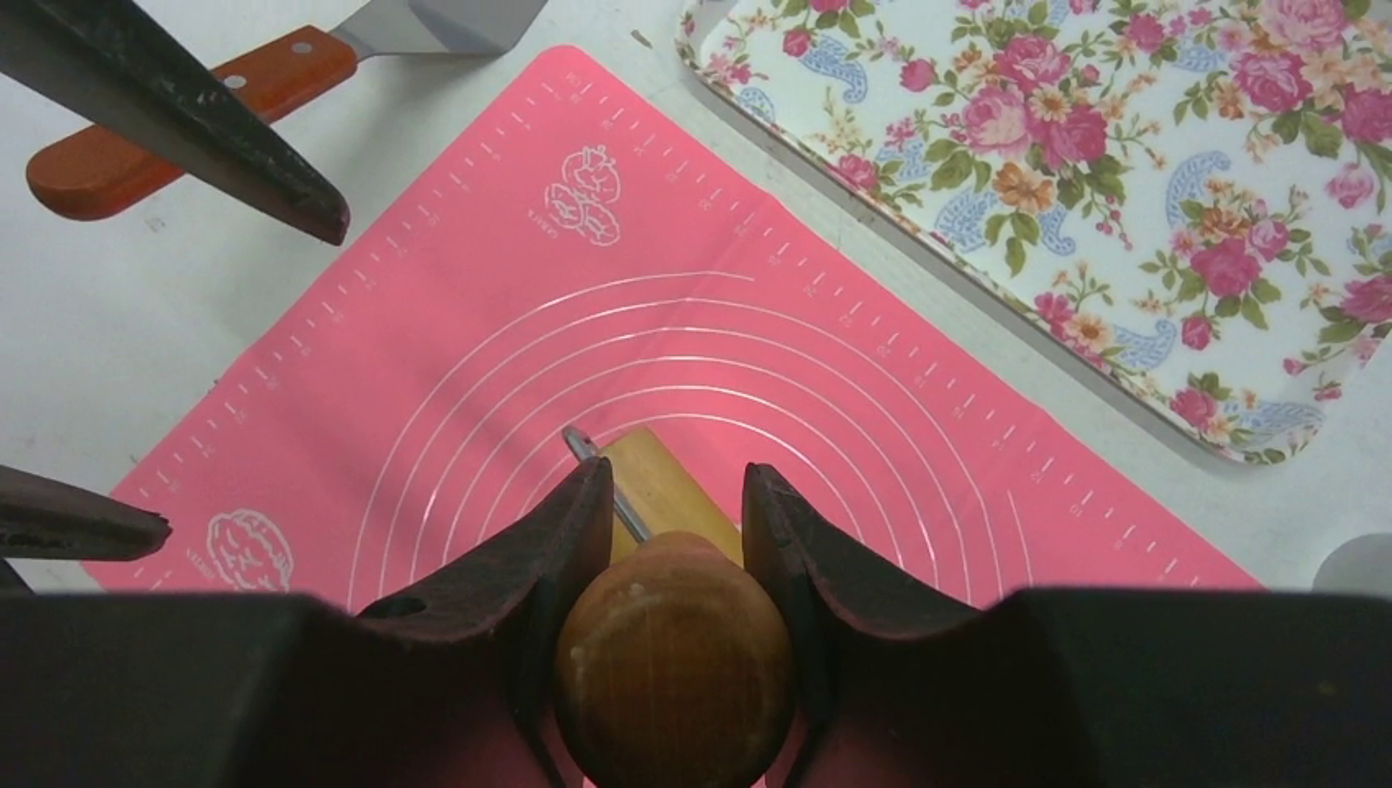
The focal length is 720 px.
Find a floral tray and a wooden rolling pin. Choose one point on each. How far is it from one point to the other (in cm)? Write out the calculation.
Floral tray: pixel (1128, 151), depth ~ 29.2 cm
Wooden rolling pin: pixel (673, 649), depth ~ 7.6 cm
Difference in the image plane ~ 22.3 cm
Depth difference = 29.2 - 7.6 = 21.6 cm
Straight-line distance = sqrt(difference in the image plane**2 + depth difference**2) = sqrt(22.3**2 + 21.6**2) = 31.0 cm
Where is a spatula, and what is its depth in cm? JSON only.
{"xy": [94, 173], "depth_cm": 21.4}
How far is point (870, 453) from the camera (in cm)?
27.8
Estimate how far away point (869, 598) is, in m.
0.077
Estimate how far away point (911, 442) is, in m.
0.278
